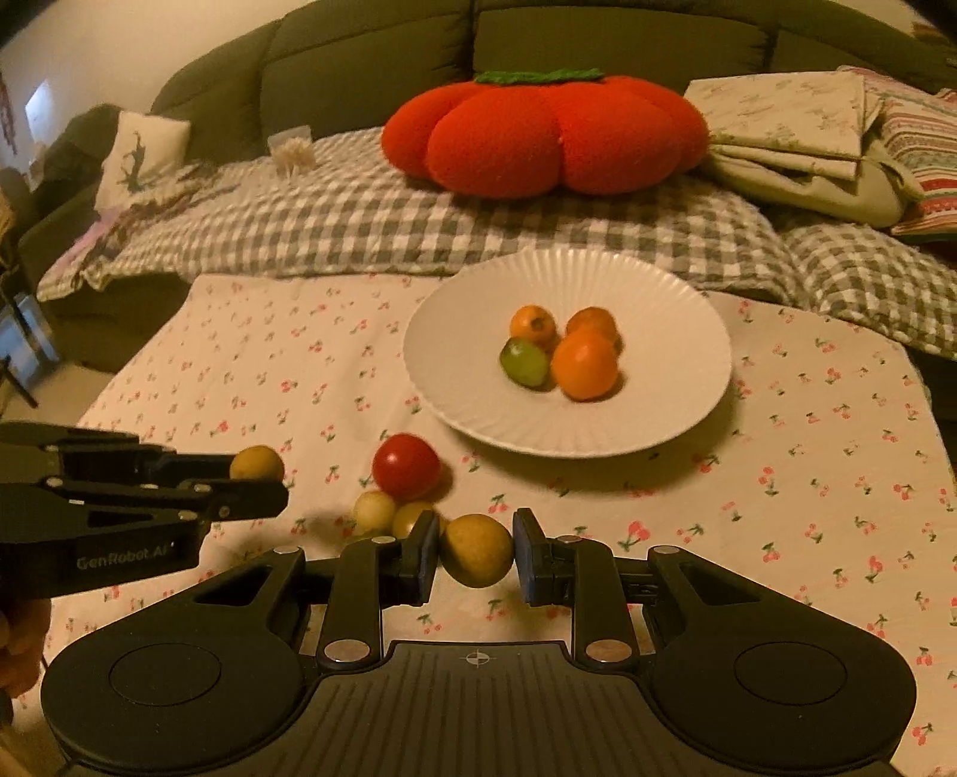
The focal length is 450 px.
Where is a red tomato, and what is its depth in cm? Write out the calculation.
Location: (407, 468)
Edges: (382, 444), (429, 491)
Apparent size = sqrt((429 - 382)^2 + (491 - 444)^2) = 66 px
Physical size ≈ 3.7 cm
Depth = focal length * physical size / apparent size = 450 * 3.7 / 66 = 25.2 cm
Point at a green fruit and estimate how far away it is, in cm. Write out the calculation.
Location: (523, 360)
Edges: (503, 348), (547, 377)
Apparent size = sqrt((547 - 503)^2 + (377 - 348)^2) = 53 px
Physical size ≈ 3.4 cm
Depth = focal length * physical size / apparent size = 450 * 3.4 / 53 = 28.9 cm
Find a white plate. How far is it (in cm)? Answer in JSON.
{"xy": [676, 357], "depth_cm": 27.2}
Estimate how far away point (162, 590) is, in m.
0.217
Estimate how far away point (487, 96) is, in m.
0.351
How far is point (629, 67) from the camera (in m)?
0.593
